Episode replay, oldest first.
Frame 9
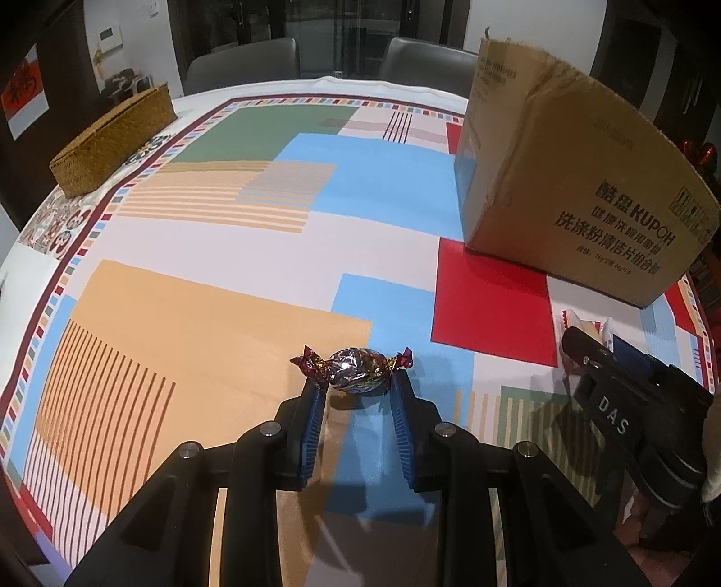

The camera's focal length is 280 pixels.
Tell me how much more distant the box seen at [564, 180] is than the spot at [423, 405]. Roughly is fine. Approx. 24mm
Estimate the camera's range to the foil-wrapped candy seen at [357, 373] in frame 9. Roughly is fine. Approx. 108mm
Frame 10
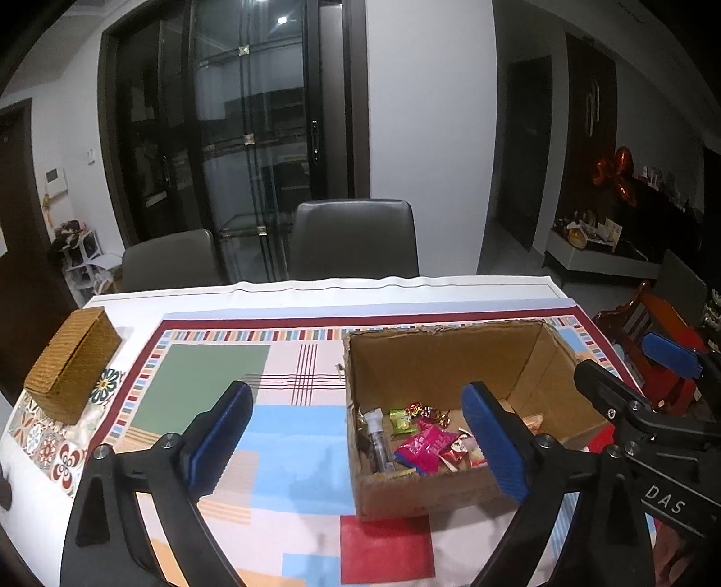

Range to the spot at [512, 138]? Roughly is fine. Approx. 2388mm
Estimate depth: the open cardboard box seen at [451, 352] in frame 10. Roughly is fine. Approx. 278mm
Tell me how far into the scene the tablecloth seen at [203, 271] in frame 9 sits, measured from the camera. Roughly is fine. Approx. 177mm
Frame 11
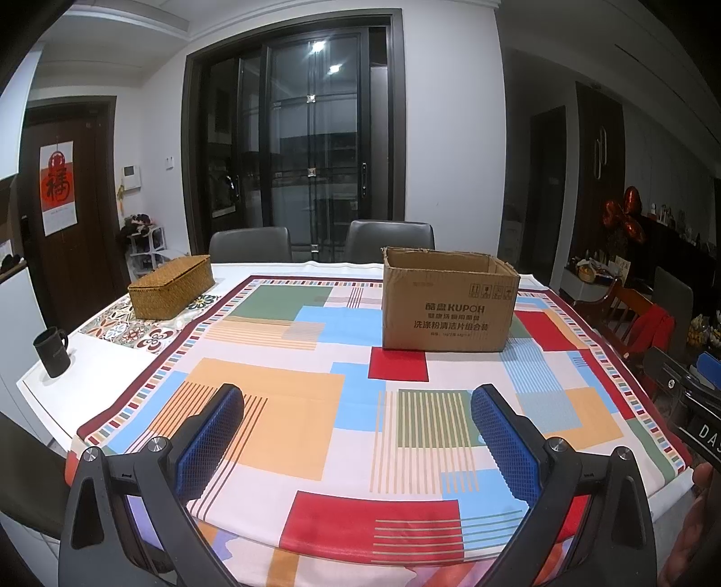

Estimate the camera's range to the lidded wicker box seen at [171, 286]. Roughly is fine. Approx. 584mm
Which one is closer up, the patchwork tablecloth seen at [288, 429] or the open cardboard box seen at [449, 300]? The patchwork tablecloth
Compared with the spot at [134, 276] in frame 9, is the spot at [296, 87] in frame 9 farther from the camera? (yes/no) Yes
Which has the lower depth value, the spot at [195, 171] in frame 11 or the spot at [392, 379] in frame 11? The spot at [392, 379] in frame 11
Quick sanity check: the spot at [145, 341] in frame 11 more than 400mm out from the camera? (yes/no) Yes
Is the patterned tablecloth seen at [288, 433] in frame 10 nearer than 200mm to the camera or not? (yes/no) No
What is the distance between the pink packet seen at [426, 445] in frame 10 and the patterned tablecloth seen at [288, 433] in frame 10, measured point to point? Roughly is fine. Approx. 173mm
